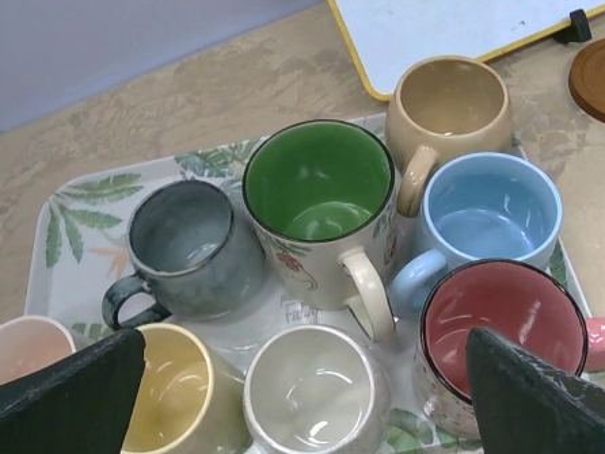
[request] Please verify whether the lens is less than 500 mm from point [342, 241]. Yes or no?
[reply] Yes.
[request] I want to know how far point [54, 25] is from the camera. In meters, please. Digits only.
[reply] 0.562
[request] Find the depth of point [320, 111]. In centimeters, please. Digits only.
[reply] 54.0
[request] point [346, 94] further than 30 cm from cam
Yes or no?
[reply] Yes.
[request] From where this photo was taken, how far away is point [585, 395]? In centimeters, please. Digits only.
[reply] 9.1
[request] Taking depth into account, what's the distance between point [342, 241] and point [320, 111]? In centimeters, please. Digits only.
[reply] 24.6
